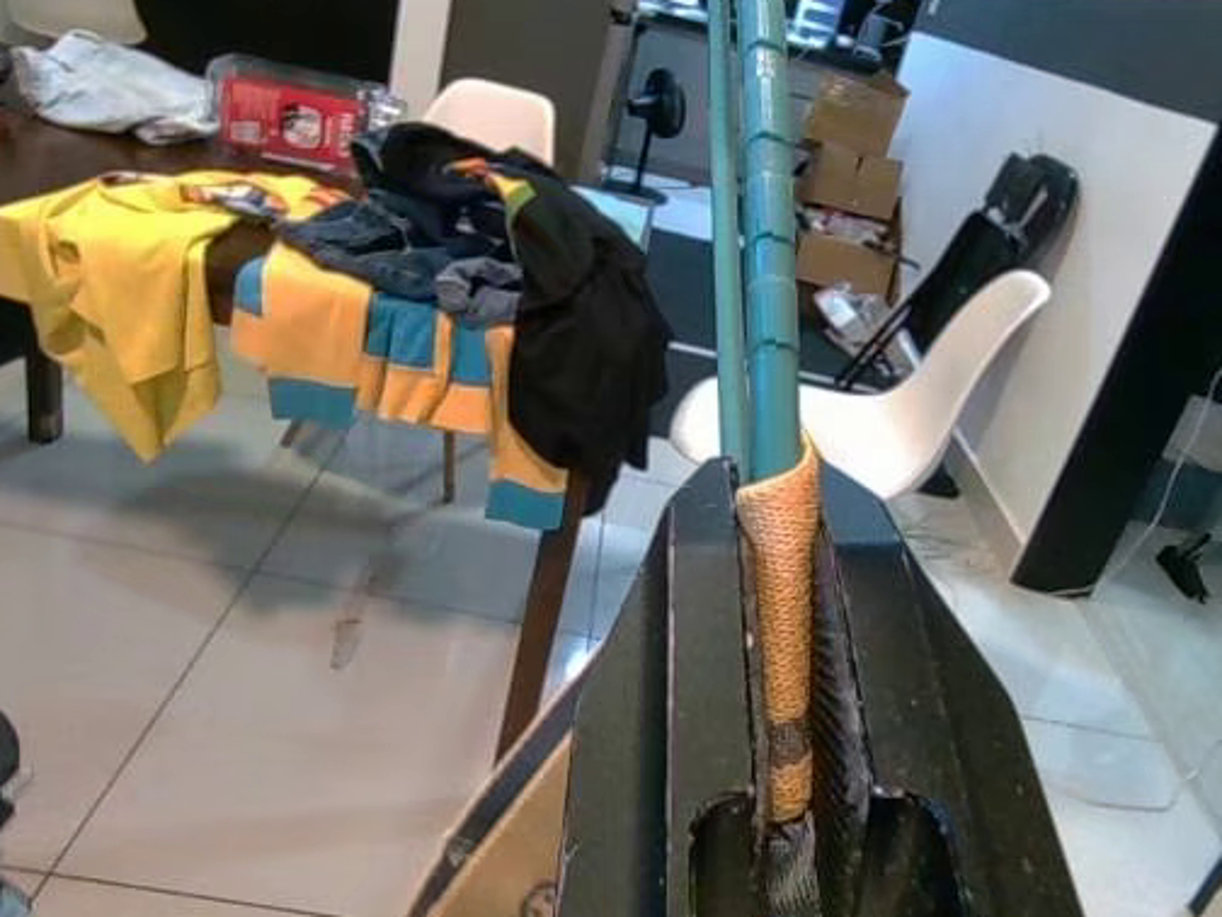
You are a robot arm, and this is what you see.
To reach the garment at (476, 287), the teal bar at (779, 285) would have to move horizontally in the image, toward the left.
the garment at (476, 287) is the destination; in depth from the camera, the teal bar at (779, 285) goes farther
